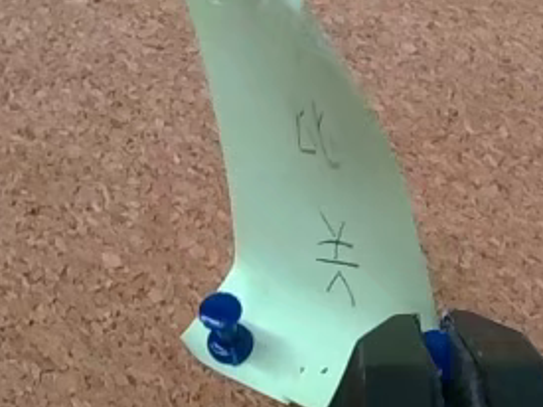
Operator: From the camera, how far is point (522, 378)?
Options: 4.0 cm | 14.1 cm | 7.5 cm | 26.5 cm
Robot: 7.5 cm
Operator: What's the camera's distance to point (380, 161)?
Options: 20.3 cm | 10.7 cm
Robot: 10.7 cm
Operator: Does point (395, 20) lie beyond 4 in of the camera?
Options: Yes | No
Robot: Yes
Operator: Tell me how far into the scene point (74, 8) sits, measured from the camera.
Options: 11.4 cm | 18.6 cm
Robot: 18.6 cm
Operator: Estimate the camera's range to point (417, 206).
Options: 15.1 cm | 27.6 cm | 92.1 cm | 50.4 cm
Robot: 15.1 cm
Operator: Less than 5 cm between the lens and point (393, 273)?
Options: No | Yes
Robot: No
